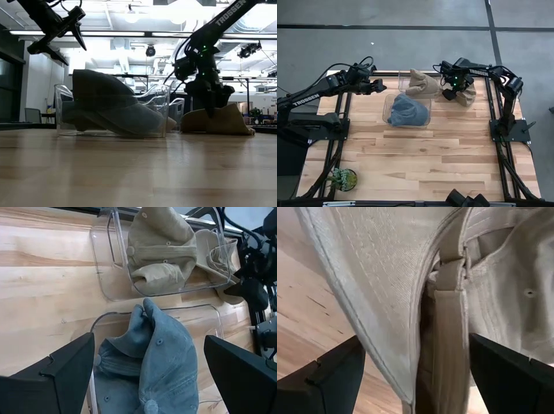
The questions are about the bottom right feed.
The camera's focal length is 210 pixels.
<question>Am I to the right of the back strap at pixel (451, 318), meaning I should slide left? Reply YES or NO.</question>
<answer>NO</answer>
